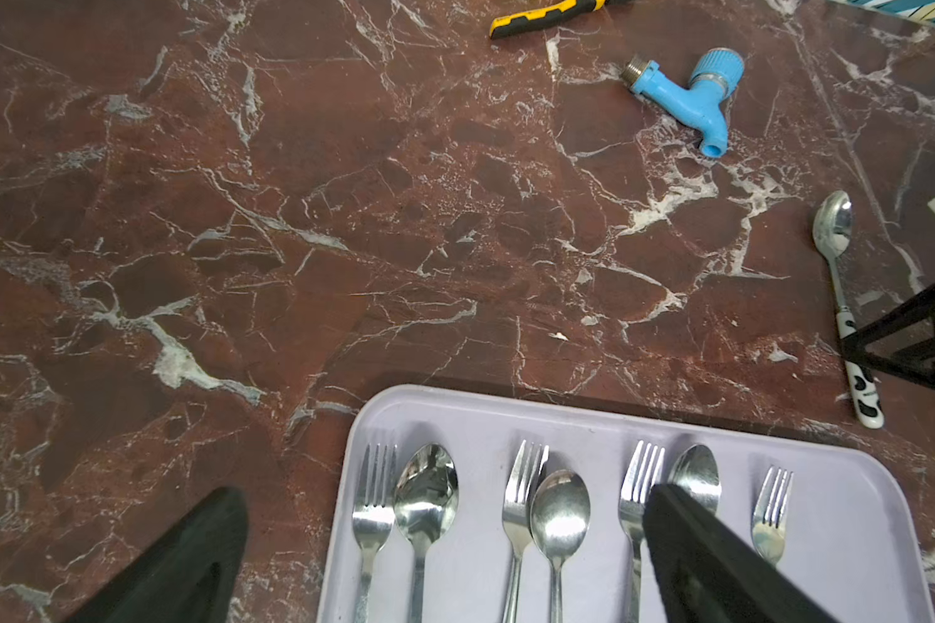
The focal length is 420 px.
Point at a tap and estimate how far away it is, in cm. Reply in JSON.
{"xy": [682, 92], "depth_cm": 36.8}
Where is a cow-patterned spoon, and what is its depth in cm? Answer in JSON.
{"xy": [834, 224], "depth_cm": 35.4}
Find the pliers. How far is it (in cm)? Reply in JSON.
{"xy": [583, 3], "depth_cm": 39.4}
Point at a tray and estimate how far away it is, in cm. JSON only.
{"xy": [860, 494], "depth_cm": 29.6}
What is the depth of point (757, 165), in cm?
38.5
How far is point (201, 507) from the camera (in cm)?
8.4
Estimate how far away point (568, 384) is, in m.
0.292
